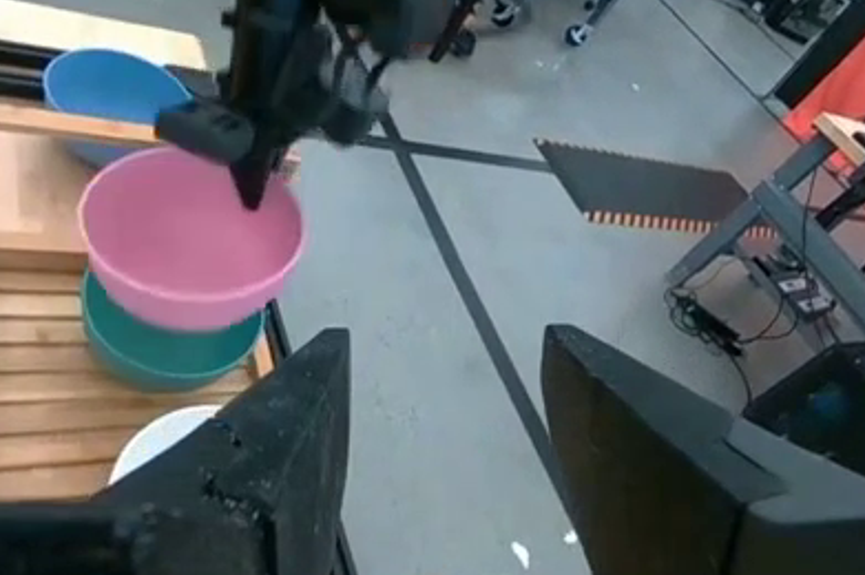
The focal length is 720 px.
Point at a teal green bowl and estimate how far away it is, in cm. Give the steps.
Location: (167, 361)
Edges: (84, 324), (244, 359)
Apparent size = sqrt((244 - 84)^2 + (359 - 324)^2) = 164 px
Actual size ≈ 12.7 cm
Distance = focal length * actual size / apparent size = 720 * 12.7 / 164 = 55.8 cm
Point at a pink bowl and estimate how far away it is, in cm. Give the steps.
Location: (191, 259)
Edges: (80, 212), (289, 272)
Apparent size = sqrt((289 - 80)^2 + (272 - 212)^2) = 217 px
Actual size ≈ 14.7 cm
Distance = focal length * actual size / apparent size = 720 * 14.7 / 217 = 48.8 cm
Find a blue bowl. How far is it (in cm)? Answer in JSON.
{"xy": [102, 82], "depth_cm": 77.6}
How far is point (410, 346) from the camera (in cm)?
194.4
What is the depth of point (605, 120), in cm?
354.8
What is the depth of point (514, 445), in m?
1.863
